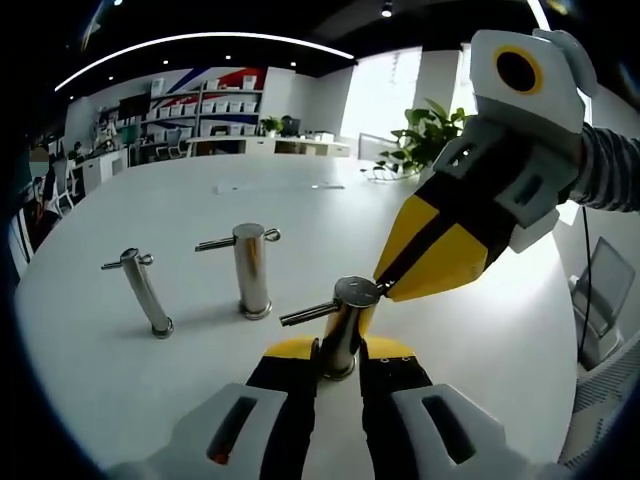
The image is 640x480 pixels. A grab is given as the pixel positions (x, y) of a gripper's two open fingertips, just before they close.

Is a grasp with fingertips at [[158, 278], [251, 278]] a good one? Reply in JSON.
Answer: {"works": false, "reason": "finger_hits_object"}

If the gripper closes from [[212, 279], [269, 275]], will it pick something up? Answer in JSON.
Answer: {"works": false, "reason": "too_narrow"}

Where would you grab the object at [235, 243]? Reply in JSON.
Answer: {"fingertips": [[190, 279], [292, 274]]}

